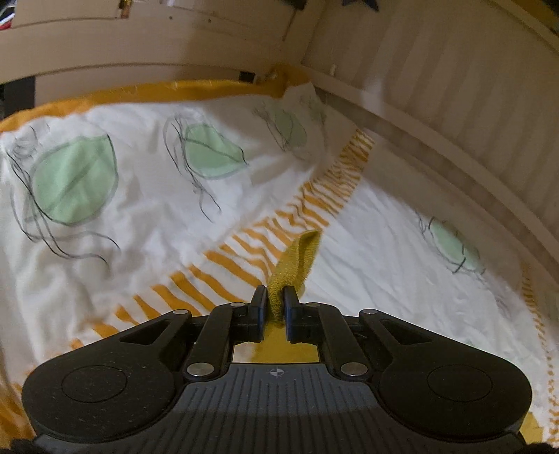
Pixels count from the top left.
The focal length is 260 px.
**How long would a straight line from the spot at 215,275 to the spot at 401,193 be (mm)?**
654 mm

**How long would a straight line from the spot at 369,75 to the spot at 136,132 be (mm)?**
897 mm

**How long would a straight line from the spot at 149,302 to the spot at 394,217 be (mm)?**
546 mm

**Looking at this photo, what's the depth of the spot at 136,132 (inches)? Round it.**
12 in

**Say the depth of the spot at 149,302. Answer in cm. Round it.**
23 cm

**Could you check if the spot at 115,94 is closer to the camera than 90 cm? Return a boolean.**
true

